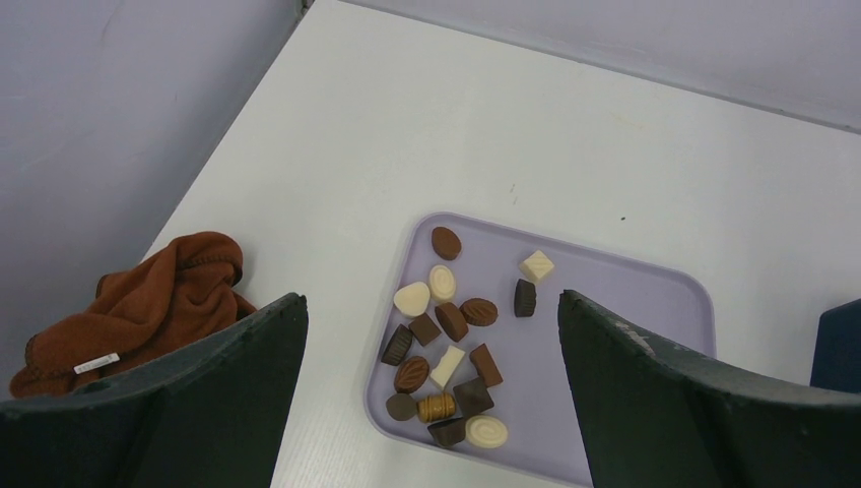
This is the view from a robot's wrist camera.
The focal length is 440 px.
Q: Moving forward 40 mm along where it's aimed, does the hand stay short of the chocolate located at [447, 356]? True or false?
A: True
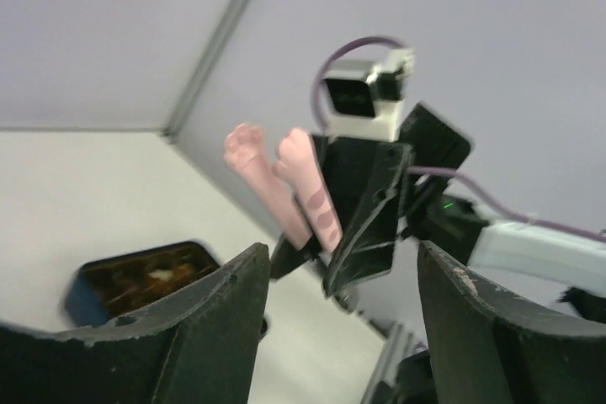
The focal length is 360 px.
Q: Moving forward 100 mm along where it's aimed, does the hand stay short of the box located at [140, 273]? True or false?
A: True
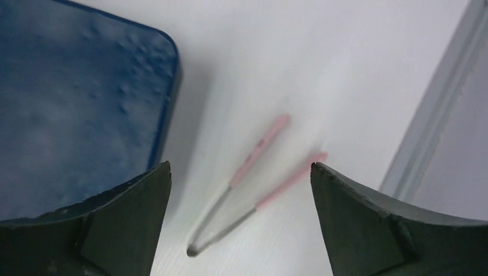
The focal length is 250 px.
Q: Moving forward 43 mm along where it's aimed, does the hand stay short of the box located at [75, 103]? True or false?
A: True
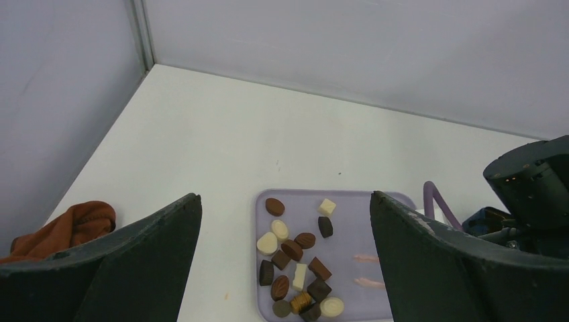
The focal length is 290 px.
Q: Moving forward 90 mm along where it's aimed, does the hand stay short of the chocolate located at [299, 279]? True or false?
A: False
